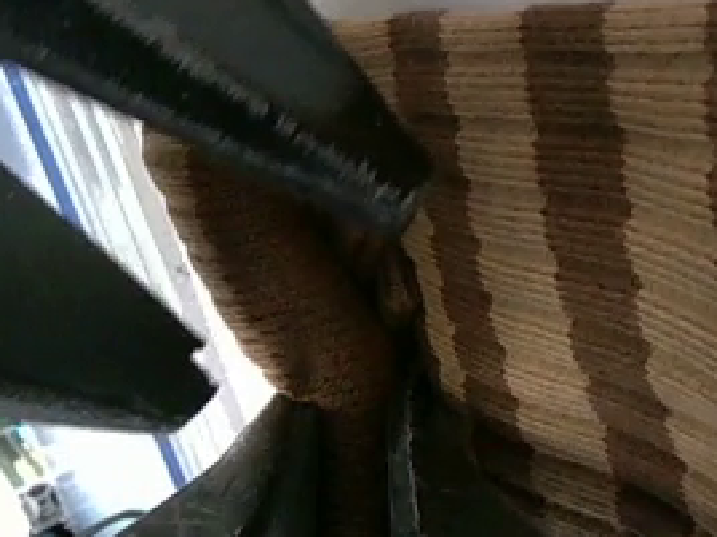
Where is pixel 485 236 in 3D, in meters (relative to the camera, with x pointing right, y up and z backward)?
(0.015, 0.004, -0.119)

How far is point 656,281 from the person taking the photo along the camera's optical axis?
0.331ft

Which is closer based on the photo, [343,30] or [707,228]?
[707,228]

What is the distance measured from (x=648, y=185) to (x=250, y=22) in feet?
0.129

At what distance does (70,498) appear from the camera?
665 mm

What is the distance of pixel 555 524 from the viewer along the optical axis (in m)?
0.129

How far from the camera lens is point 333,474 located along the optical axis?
5.38 inches

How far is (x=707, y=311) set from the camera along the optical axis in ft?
0.317

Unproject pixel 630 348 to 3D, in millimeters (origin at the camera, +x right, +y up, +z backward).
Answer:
(28, -8, -109)

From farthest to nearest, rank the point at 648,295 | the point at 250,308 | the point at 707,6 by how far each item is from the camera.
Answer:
the point at 250,308
the point at 648,295
the point at 707,6

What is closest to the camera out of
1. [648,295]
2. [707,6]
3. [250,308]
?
[707,6]

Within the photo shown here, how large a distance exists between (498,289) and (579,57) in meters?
0.034

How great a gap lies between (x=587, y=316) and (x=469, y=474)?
0.070ft

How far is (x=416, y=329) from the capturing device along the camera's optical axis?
0.454ft

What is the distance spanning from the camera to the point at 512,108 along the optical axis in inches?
4.24

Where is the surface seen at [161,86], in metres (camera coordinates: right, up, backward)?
(-0.015, 0.014, -0.084)

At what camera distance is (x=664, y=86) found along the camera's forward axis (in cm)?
8.9

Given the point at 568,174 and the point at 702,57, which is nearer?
the point at 702,57

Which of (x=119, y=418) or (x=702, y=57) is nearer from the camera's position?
(x=702, y=57)

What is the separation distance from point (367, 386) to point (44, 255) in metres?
0.043

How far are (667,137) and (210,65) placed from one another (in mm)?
40

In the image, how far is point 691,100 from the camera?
0.087 m

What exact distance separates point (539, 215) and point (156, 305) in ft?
0.156
